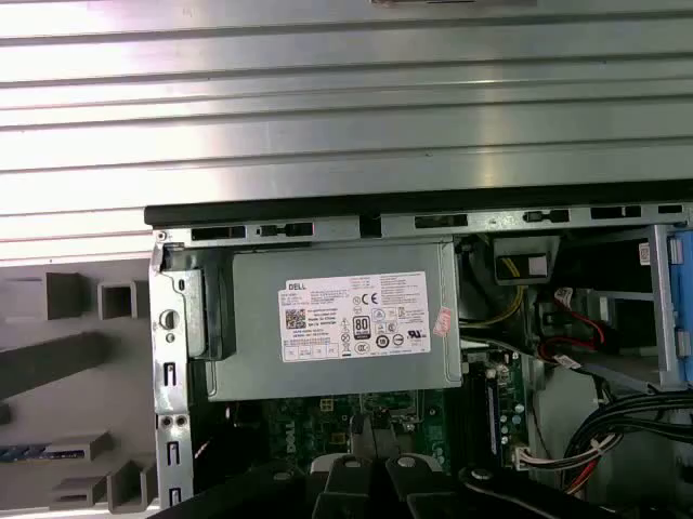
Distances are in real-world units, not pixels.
The straight-line distance between the point at (x=360, y=268) and the point at (x=655, y=401) is 23.5 cm.
Looking through the camera, the point at (x=655, y=401) is about 29.1 cm away.
In camera coordinates, the point at (x=571, y=22) has a depth of 39.6 cm.
The point at (x=354, y=337) appears at a camera distance of 22.3 cm.
In this image, the depth of the point at (x=90, y=78) is roughly 38.5 cm.
Comparing the point at (x=653, y=411) with the point at (x=337, y=345), the nearer to the camera is the point at (x=337, y=345).
From the point at (x=653, y=411) to the point at (x=354, y=337) it is 23.4 cm.
From the viewpoint of this photo, the point at (x=360, y=268) is 22.3 cm away.
